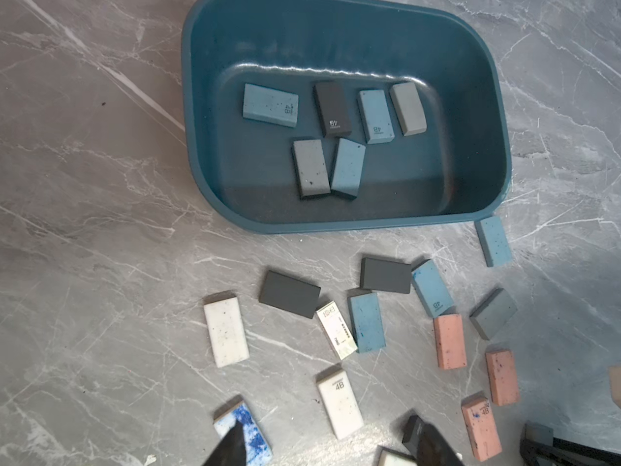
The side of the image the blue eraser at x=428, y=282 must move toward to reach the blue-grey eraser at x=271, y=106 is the left.
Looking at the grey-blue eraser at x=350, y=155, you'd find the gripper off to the left in this shot.
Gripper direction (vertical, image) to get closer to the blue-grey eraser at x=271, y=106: up.
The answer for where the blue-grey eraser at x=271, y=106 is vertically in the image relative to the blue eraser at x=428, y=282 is up.
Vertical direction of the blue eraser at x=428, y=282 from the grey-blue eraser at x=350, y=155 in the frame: down
